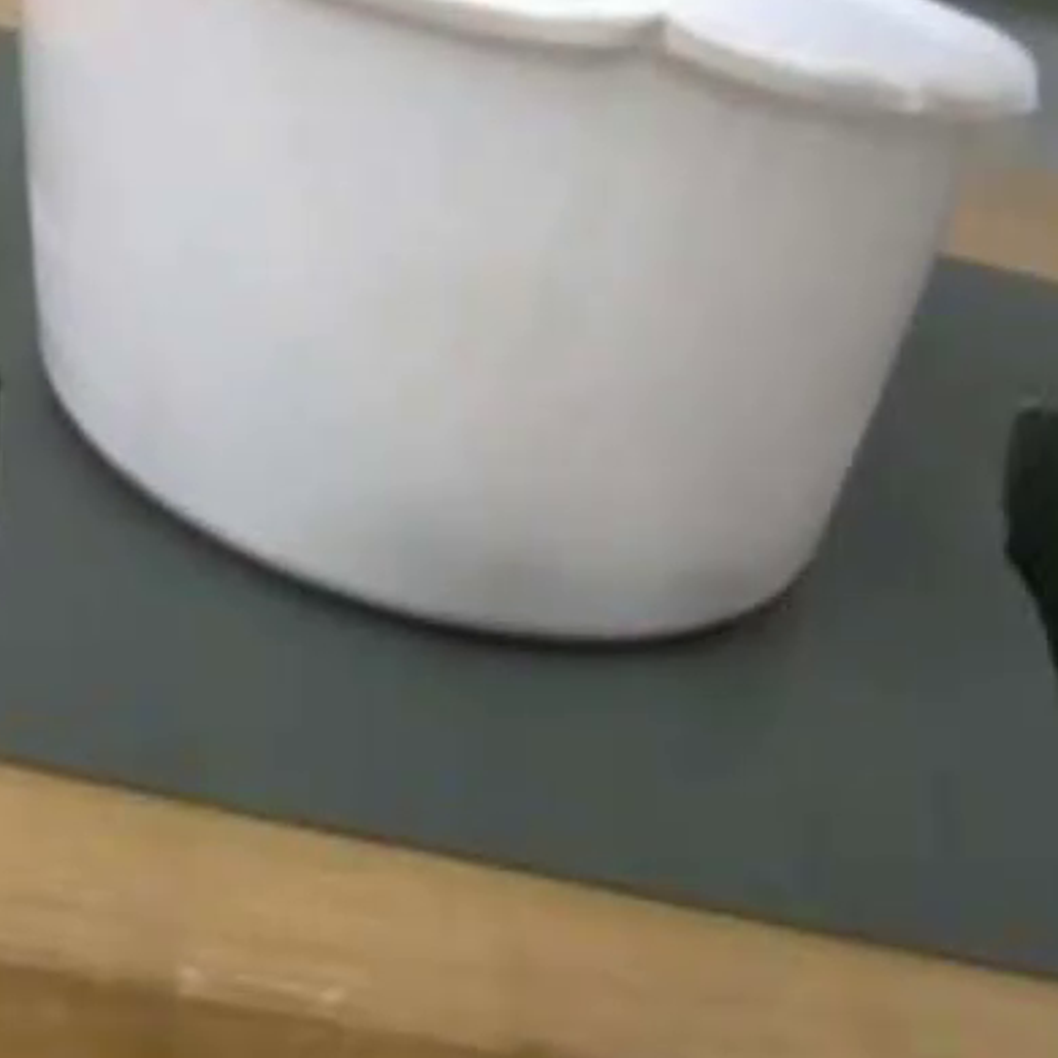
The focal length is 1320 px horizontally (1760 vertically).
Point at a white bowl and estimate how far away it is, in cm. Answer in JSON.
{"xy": [492, 210], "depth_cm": 21.4}
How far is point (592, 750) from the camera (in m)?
0.242
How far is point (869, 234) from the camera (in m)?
0.235
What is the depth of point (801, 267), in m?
0.231
